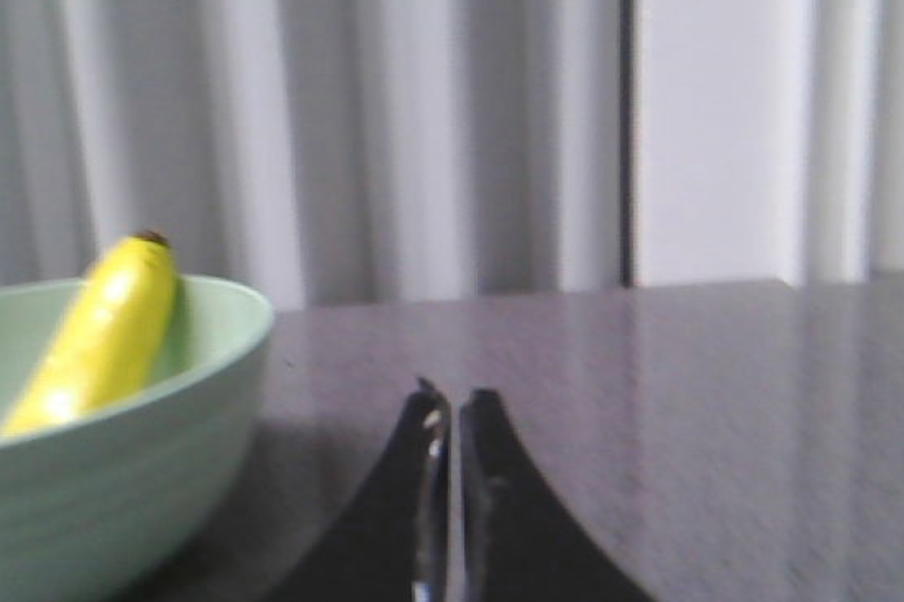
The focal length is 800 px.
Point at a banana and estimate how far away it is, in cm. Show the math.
Pixel: (105, 342)
Edge pixels: (62, 325), (147, 374)
Apparent span = sqrt((147 - 62)**2 + (374 - 325)**2) = 98 px
Actual span ~ 4.2 cm
Distance = focal length * actual span / apparent span = 800 * 4.2 / 98 = 34.3 cm
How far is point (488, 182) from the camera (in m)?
0.652
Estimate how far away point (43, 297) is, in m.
0.391
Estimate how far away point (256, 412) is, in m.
0.302
